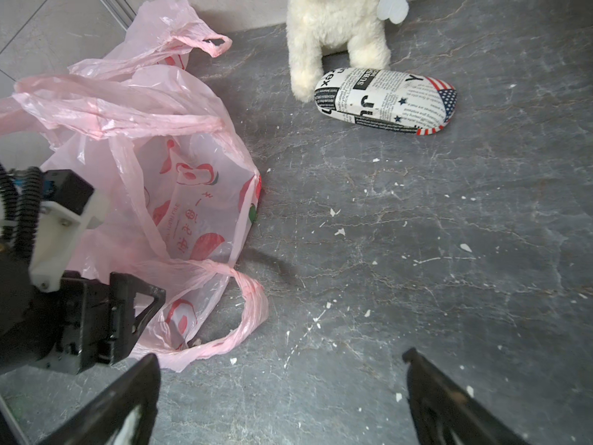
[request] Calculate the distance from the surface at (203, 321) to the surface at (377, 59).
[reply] That's roughly 0.356 metres.
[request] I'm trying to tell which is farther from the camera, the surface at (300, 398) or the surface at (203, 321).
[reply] Looks like the surface at (203, 321).
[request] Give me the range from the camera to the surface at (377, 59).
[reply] About 0.307 metres from the camera.
